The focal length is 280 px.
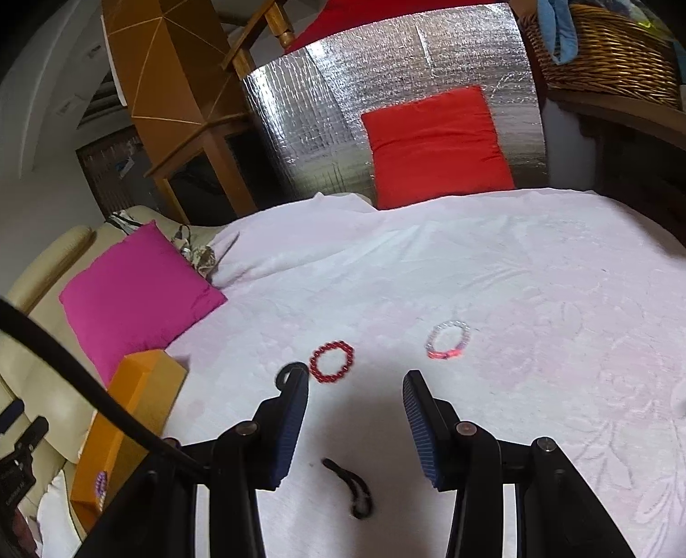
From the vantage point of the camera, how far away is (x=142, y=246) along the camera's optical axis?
23.68 inches

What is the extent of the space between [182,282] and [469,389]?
2.064 feet

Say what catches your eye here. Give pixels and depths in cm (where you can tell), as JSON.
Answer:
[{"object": "black ring", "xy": [288, 371]}, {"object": "white cloth", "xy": [529, 301], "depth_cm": 28.3}, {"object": "red bead bracelet", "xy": [331, 361]}, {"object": "black cord", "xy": [354, 486]}, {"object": "clear-and-pink bracelet", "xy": [447, 340]}]

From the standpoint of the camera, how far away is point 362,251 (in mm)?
539

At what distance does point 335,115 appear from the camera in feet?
2.854

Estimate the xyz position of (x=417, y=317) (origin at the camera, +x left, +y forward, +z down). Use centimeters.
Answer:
(-9.3, 33.5, 4.7)

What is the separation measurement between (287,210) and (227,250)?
194 mm

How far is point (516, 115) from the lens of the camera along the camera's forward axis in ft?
2.180

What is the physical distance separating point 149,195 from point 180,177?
3553 mm

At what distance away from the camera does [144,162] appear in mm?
3205

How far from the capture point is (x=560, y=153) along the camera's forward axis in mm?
674

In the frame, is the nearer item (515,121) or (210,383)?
(210,383)

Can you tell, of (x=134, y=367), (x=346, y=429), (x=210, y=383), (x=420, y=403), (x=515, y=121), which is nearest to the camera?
(x=420, y=403)

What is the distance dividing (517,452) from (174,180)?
1257mm

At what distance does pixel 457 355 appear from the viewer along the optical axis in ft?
0.875

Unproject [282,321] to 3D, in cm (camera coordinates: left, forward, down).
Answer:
(9.8, 43.8, 6.8)

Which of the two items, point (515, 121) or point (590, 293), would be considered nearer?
point (590, 293)

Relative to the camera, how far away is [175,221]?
105.7 cm
